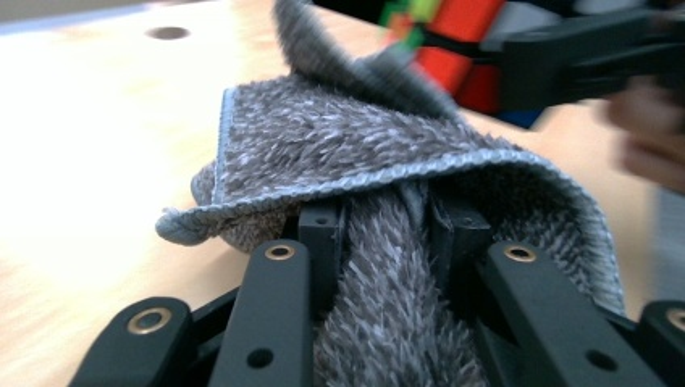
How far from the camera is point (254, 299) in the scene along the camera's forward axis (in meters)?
0.062

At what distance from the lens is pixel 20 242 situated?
0.186 metres

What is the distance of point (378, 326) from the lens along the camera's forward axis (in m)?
0.078

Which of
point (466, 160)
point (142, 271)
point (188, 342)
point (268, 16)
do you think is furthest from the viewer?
point (268, 16)

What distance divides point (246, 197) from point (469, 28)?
0.118 meters

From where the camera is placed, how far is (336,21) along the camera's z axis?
1.712 feet

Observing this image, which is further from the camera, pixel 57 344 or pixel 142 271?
pixel 142 271

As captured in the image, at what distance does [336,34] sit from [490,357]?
48.7 centimetres

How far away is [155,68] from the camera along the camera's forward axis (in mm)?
351

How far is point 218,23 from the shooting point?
1.529ft

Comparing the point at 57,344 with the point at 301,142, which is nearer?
the point at 301,142

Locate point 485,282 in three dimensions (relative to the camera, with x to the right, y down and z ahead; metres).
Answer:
(0.031, 0.019, 0.075)

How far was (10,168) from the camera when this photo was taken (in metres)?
0.226

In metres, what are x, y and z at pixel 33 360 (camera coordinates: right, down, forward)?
(-0.129, 0.070, 0.146)

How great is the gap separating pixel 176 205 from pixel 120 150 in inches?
3.00

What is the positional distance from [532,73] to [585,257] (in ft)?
0.187

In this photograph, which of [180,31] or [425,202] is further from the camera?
[180,31]

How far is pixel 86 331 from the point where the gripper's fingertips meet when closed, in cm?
14.2

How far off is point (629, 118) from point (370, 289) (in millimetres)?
158

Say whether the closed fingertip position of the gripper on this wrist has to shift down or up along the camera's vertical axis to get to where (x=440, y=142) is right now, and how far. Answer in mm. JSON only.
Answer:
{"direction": "up", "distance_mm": 20}

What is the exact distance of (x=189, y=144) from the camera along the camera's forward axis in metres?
0.265

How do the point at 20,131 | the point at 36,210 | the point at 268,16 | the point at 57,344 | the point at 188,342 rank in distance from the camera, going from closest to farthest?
1. the point at 188,342
2. the point at 57,344
3. the point at 36,210
4. the point at 20,131
5. the point at 268,16

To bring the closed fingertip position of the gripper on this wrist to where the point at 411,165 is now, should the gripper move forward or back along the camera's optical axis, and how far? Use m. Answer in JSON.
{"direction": "back", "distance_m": 0.027}

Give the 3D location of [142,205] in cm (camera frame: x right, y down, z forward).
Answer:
(-12.3, 0.7, 21.5)

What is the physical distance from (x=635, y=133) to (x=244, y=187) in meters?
0.178

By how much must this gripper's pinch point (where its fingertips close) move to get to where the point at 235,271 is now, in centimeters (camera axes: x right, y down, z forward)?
(-6.7, 3.4, 7.4)

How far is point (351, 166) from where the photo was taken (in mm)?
89
